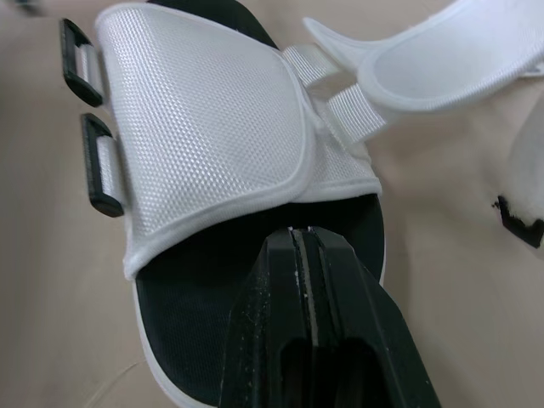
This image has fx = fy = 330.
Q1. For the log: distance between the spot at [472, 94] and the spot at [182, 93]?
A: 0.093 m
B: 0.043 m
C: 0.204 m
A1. A: 0.093 m

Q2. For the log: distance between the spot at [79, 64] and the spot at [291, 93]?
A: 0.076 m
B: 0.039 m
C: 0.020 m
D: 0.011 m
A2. A: 0.076 m

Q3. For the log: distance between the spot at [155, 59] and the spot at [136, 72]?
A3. 0.008 m

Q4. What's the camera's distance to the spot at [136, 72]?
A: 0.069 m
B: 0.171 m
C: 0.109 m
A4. C: 0.109 m

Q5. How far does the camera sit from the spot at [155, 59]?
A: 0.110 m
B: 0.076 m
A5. A: 0.110 m

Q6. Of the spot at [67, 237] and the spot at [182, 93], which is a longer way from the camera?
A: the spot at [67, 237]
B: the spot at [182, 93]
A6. A: the spot at [67, 237]

